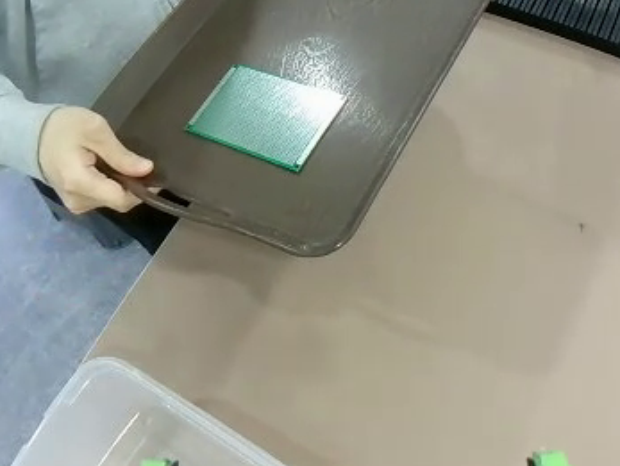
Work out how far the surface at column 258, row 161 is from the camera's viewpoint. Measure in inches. 21.7 in.
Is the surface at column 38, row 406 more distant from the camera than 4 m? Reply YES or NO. NO.
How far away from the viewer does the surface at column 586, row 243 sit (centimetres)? 64.2 cm.
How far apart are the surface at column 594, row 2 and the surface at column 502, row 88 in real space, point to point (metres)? 0.203 m.
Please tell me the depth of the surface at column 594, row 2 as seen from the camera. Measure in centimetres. 77.9 cm.
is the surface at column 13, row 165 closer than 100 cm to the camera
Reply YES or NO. YES.
